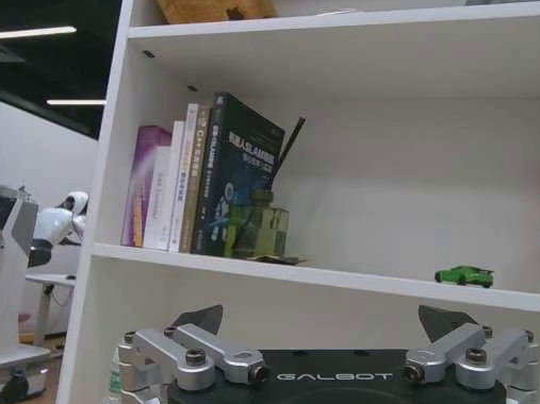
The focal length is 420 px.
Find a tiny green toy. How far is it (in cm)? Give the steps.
Position in the image: (462, 274)
Edges: (436, 273), (492, 278)
Size in pixels = √((492 − 436)² + (278 − 273)²) = 56 px
Physical size ≈ 7.2 cm
Depth = focal length × physical size / size in pixels = 420 × 7.2 / 56 = 54.0 cm
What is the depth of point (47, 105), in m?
7.105
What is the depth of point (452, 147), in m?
0.731
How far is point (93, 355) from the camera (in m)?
0.646
